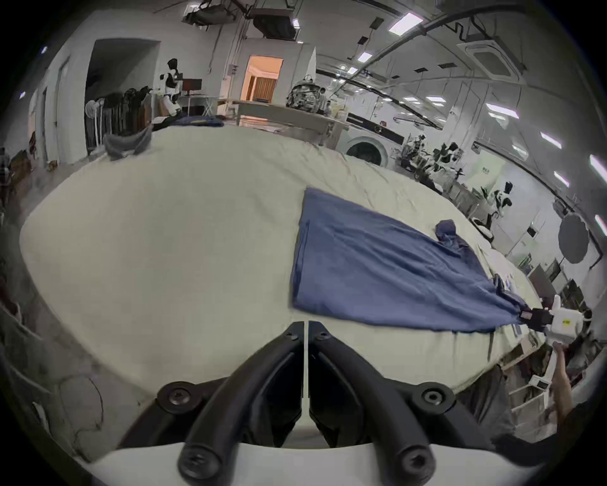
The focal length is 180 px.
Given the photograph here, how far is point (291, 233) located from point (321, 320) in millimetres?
149

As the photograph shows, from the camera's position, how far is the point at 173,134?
20.93 inches

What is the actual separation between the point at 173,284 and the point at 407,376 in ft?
1.02

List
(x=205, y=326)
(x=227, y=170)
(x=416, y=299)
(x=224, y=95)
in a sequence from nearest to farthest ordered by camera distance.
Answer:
(x=205, y=326) < (x=416, y=299) < (x=227, y=170) < (x=224, y=95)

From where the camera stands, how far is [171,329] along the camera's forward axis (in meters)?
0.14

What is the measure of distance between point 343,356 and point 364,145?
67.52 inches

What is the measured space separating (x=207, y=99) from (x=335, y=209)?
237.61 inches

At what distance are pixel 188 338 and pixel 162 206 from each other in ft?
0.76

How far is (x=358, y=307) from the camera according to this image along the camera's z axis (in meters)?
0.23

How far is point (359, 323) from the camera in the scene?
0.690 feet

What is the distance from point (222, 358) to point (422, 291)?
32.8 centimetres

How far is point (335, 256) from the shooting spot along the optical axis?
283mm

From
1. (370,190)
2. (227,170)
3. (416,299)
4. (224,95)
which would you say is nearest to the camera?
(416,299)

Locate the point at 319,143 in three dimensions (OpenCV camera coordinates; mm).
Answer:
(135, -888, 1433)

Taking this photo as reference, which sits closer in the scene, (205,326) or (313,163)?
(205,326)

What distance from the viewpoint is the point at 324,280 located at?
242 mm

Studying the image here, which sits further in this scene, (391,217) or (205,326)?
(391,217)

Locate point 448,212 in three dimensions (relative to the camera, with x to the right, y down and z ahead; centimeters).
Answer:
(81.1, -17.5, 79.2)

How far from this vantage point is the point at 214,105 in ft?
13.09

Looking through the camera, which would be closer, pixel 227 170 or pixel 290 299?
pixel 290 299

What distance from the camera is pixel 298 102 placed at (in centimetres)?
115.4

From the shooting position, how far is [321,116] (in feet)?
3.60

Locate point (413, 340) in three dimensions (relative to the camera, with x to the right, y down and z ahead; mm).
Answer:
(159, 141, 205)
